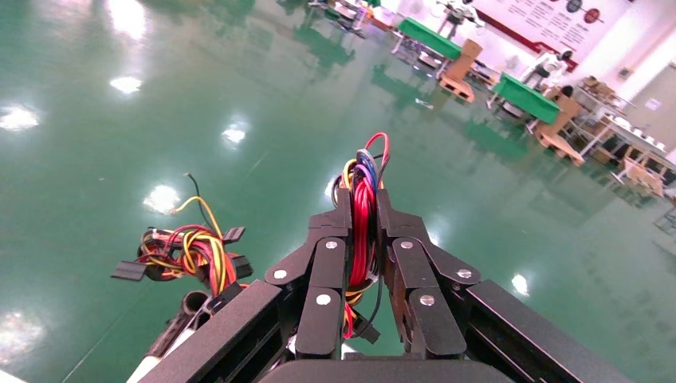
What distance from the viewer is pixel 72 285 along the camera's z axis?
44.43 inches

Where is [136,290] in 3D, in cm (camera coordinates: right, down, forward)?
(-71.1, 33.1, 120.6)

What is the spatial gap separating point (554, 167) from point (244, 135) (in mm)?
4459

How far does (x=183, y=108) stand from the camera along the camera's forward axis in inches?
82.06

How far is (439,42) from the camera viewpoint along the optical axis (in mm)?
5420

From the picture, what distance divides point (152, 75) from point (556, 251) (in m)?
3.313

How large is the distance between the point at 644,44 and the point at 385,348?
25.394 feet

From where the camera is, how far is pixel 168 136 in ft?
6.062

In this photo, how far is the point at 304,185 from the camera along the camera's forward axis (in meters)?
2.077

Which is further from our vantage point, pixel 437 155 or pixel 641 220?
pixel 641 220

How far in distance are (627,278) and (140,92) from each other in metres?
4.096

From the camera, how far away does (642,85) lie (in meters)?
6.311

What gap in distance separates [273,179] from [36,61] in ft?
4.546

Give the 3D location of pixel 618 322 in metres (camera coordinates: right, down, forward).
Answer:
(1.978, 0.906, 2.448)

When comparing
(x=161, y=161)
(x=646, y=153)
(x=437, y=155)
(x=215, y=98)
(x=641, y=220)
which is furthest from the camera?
(x=646, y=153)

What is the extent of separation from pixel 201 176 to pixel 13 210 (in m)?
0.713

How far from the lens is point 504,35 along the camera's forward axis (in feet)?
21.862

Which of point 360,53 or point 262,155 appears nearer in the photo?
point 262,155

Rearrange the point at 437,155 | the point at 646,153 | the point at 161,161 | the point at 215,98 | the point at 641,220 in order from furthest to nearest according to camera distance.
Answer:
the point at 646,153 > the point at 641,220 > the point at 437,155 > the point at 215,98 > the point at 161,161

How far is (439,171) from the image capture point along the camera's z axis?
3095 mm

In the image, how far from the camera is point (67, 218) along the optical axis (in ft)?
4.215

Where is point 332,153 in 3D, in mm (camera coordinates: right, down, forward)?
(-58, -298, 2485)

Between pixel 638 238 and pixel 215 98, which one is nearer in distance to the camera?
pixel 215 98
